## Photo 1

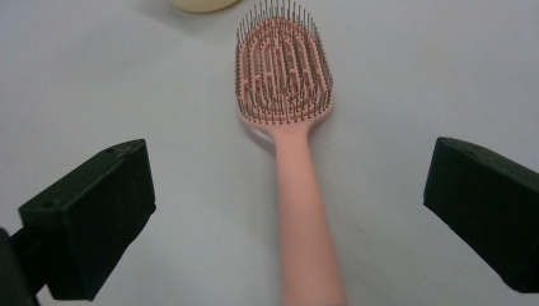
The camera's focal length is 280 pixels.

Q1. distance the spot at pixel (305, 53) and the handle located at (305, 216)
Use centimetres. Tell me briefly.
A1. Straight line: 13.5 centimeters.

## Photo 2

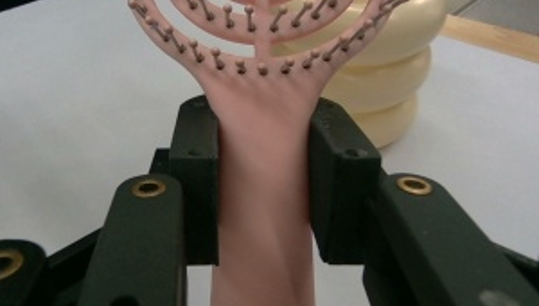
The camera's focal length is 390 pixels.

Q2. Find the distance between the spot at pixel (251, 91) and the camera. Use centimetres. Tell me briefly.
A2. Somewhere near 8.2 centimeters.

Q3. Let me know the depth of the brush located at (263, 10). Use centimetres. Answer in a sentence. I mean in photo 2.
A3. The brush located at (263, 10) sits about 8.1 centimeters away.

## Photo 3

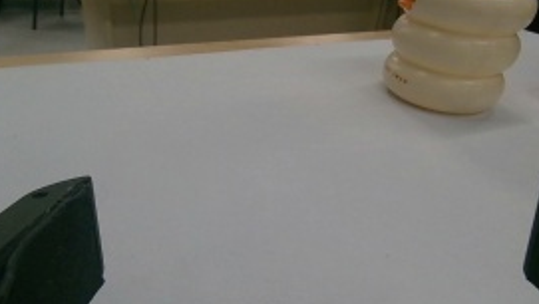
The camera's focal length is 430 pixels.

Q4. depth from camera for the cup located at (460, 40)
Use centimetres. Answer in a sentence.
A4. The depth is 33.7 centimeters.

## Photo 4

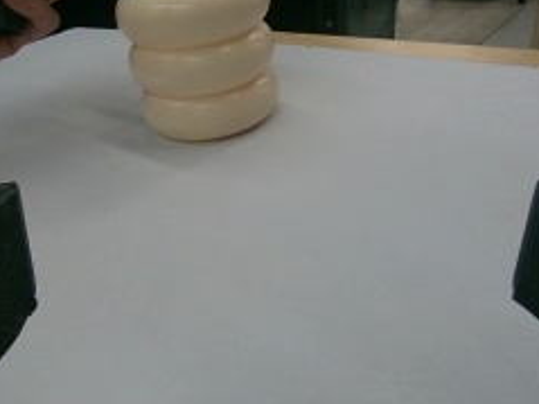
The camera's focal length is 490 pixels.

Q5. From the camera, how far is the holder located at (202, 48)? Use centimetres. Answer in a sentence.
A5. It's 30.5 centimeters away.

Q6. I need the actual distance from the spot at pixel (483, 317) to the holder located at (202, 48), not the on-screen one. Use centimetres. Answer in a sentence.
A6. It's about 21.9 centimeters.

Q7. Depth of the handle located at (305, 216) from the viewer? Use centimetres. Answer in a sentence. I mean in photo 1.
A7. That's 14.3 centimeters.

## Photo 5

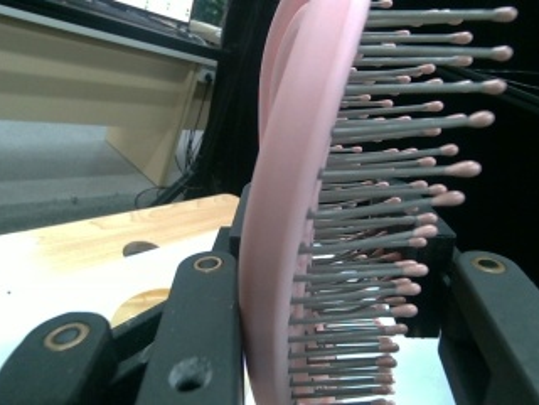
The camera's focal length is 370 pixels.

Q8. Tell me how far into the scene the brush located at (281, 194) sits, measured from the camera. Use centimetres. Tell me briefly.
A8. Close to 6.0 centimeters.

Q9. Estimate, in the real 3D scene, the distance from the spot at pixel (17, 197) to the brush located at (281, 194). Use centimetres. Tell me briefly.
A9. Approximately 176.0 centimeters.

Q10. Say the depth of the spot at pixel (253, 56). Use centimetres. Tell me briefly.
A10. Around 139.2 centimeters.

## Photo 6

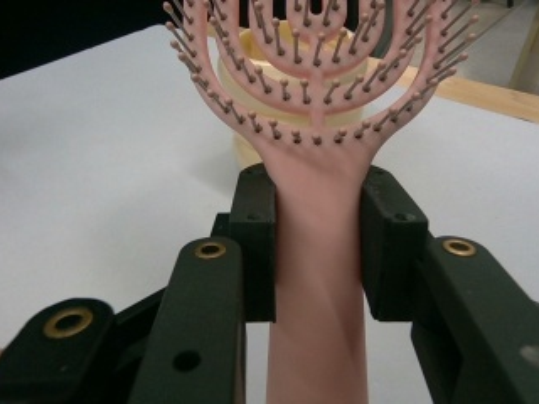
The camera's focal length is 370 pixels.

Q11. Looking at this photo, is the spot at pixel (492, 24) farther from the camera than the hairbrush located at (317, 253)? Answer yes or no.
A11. yes

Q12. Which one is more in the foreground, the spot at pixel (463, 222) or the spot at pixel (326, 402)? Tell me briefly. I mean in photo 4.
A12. Looks like the spot at pixel (326, 402).

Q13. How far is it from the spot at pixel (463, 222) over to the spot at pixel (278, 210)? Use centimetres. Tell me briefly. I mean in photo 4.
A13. Around 9.0 centimeters, point to point.

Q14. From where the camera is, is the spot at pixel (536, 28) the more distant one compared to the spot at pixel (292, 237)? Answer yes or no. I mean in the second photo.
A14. yes

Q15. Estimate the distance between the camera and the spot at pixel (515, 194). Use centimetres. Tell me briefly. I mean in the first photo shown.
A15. Looks like 6.3 centimeters.

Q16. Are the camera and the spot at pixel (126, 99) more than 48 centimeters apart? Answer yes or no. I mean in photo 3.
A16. no

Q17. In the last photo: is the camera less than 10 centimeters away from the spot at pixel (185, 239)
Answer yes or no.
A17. no

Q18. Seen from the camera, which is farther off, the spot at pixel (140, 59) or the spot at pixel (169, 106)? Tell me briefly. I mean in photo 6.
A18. The spot at pixel (140, 59), by depth.

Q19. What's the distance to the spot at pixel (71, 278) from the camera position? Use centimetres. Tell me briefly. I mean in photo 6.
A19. Roughly 23.9 centimeters.

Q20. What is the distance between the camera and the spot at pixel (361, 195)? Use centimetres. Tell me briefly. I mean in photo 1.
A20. Maybe 17.0 centimeters.

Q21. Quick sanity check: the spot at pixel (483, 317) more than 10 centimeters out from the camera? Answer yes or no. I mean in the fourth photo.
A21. yes

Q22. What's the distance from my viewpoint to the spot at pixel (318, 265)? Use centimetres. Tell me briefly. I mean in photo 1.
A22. About 12.9 centimeters from the camera.

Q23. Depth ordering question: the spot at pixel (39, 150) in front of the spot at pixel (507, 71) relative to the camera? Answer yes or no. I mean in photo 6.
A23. yes

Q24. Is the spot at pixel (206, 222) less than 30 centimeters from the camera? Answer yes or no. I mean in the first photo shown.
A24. yes

